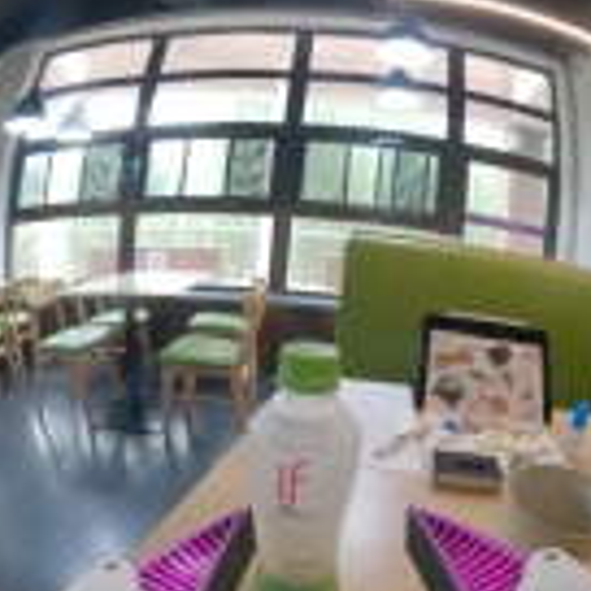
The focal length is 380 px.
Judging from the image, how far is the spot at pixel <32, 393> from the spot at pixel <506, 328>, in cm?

314 centimeters.

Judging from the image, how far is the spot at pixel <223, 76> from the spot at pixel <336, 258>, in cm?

198 centimeters.

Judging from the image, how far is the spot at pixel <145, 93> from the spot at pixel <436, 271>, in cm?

311 centimeters.

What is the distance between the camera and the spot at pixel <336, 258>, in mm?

3173 millimeters.

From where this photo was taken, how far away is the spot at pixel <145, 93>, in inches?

114 inches.

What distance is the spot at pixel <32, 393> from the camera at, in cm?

241 centimeters.

